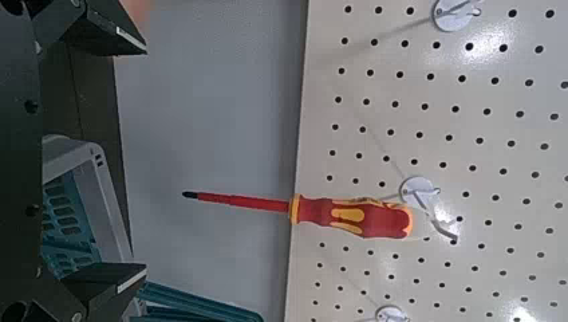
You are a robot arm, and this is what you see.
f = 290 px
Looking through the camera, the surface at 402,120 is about 30 cm away.
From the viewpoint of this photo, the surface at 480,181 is 30 cm away.
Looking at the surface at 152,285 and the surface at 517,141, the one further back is the surface at 517,141.
